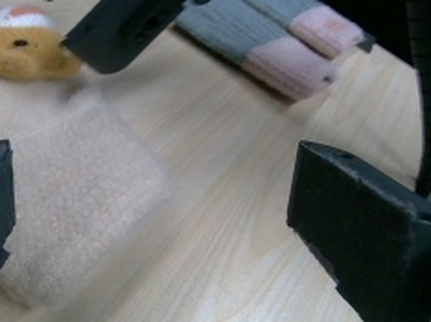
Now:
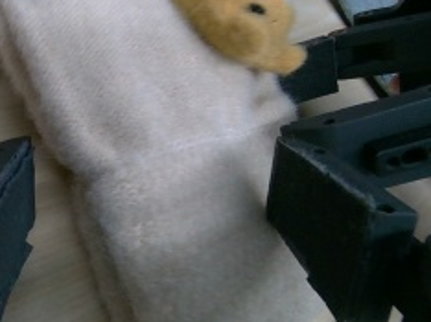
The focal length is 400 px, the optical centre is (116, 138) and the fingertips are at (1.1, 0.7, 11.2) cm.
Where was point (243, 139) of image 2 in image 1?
[56, 126]
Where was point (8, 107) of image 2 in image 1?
out of view
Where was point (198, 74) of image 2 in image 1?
out of view
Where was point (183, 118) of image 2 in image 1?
out of view
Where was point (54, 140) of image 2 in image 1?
out of view
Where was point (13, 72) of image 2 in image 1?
out of view
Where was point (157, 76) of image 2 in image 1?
out of view
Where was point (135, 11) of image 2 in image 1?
out of view
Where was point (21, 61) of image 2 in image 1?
out of view
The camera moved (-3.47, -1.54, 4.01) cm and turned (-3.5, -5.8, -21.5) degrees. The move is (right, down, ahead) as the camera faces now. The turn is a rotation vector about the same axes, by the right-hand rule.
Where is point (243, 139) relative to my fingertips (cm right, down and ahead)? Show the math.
Match in image 1: (56, 126)
Lens distortion: small
Without the rotation = (56, 126) rotated by (3.5, 5.8, 21.5) degrees = (109, 89)
Parallax in x = 109 - 243 = -134 px
Pixels from centre = 109 - 116 = -7 px
Depth = (focal length * move right - pixels from centre * move ahead) / parallax = (400 * (-3.47) - (-7) * 4.01) / (-134) = (-1388 - (-28.07)) / (-134) = -1359.93 / (-134) = 10.1 cm
Right of the camera = (x - centre x) * depth / focal length = (243 - 116) * 10.1 / 400 = 3.2 cm
Down from the camera = (y - centre y) * depth / focal length = (139 - 138) * 10.1 / 400 = 0.0 cm
Offset = (right, down, depth) - fingertips = (3.2, 0.0, 10.1) - (1.1, 0.7, 11.2) = (2.1, -0.7, -1.1) cm
Between the fingers? maybe
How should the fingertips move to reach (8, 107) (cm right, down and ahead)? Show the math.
Match in image 1: out of view, so can't triangulate
Depth by eye ~ 12.1 cm
Right of the camera = (x - centre x) * depth / focal length = (8 - 116) * 12.1 / 400 = -3.3 cm
Down from the camera = (y - centre y) * depth / focal length = (107 - 138) * 12.1 / 400 = -0.9 cm
Offset = (right, down, depth) - fingertips = (-3.3, -0.9, 12.1) - (1.1, 0.7, 11.2) = (-4.4, -1.6, 0.9) cm
Between the fingers? maybe
